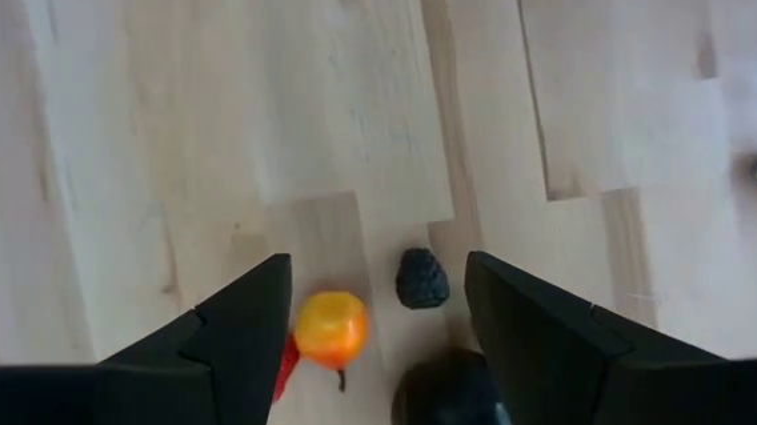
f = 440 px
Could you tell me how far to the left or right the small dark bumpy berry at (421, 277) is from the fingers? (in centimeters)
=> 2.2 centimeters right
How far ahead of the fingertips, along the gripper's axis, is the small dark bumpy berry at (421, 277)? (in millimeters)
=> about 71 millimeters
